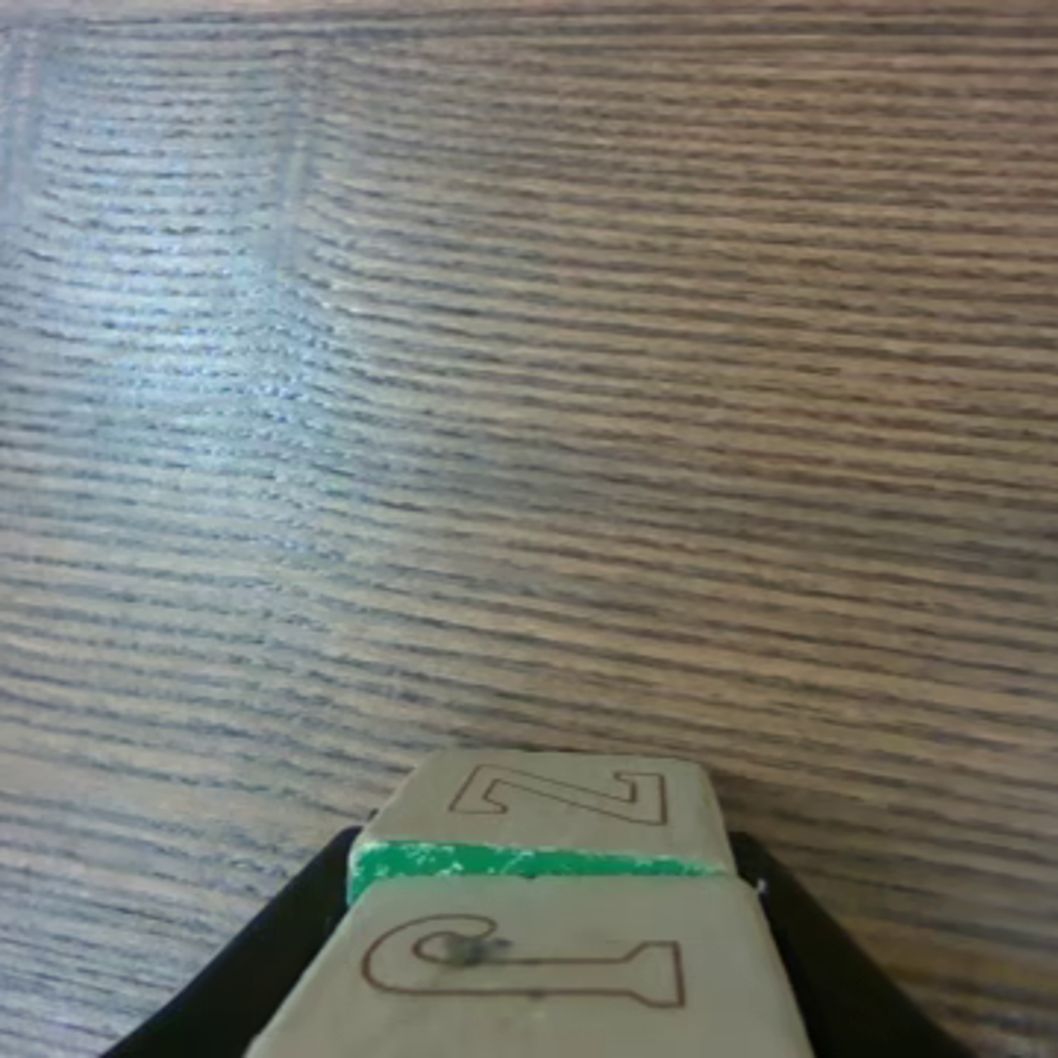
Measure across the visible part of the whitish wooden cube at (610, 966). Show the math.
True span ≈ 3.0 cm
Opposite edges: (312, 966), (780, 966)
Span in pixels = 780 − 312 = 468 px
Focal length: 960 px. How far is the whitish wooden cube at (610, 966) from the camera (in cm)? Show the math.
Distance = focal length × true span ÷ span in pixels = 960 × 3.0 ÷ 468 = 6.2 cm
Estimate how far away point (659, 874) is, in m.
0.074
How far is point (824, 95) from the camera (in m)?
0.101
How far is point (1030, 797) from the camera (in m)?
0.098
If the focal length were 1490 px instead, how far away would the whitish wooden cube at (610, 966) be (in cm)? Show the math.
Distance = focal length × true span ÷ span in pixels = 1490 × 3.0 ÷ 468 = 9.6 cm
